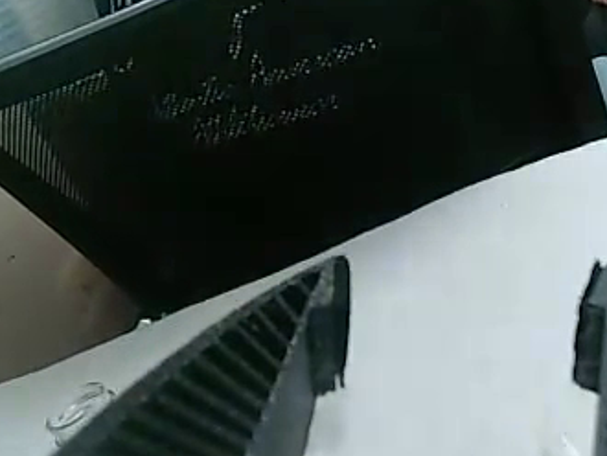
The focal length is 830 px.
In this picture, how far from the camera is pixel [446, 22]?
564 mm.

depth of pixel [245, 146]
617 mm.

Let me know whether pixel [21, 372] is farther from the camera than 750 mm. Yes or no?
Yes.

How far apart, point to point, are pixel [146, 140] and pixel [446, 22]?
229 mm.

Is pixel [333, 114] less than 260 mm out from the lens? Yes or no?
No.

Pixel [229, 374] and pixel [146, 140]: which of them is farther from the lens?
Pixel [146, 140].

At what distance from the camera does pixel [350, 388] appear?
385 mm.

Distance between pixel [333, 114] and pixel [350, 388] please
269 mm.

